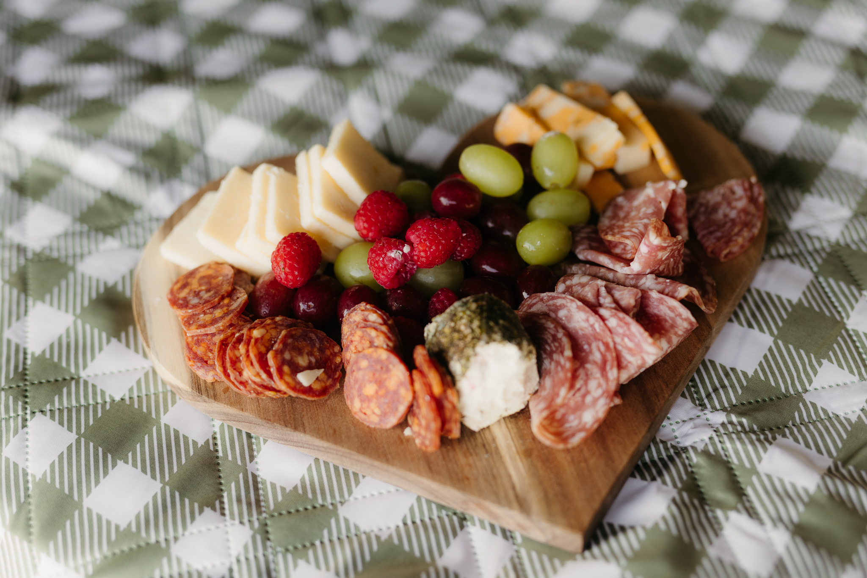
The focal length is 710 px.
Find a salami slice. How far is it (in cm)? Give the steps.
Position in the image: (671, 288)
Edges: (560, 269), (714, 288)
Size in pixels = √((714 − 560)² + (288 − 269)²) = 155 px
Real size ≈ 7.2 cm
Distance = focal length × real size / size in pixels = 710 × 7.2 / 155 = 33.0 cm
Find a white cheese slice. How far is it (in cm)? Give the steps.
Position in the image: (230, 222)
Edges: (231, 264), (232, 167)
Size in pixels = √((232 − 231)² + (264 − 167)²) = 97 px
Real size ≈ 4.8 cm
Distance = focal length × real size / size in pixels = 710 × 4.8 / 97 = 35.1 cm
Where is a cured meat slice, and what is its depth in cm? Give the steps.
Position in the image: (584, 376)
Edges: (575, 443), (577, 300)
Size in pixels = √((577 − 575)² + (443 − 300)²) = 143 px
Real size ≈ 6.0 cm
Distance = focal length × real size / size in pixels = 710 × 6.0 / 143 = 29.8 cm
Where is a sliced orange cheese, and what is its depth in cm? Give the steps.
Position in the image: (577, 125)
Edges: (531, 92), (616, 153)
Size in pixels = √((616 − 531)² + (153 − 92)²) = 105 px
Real size ≈ 5.7 cm
Distance = focal length × real size / size in pixels = 710 × 5.7 / 105 = 38.5 cm
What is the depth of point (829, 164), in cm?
41.8
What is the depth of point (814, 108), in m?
0.45
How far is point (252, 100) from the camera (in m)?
0.47
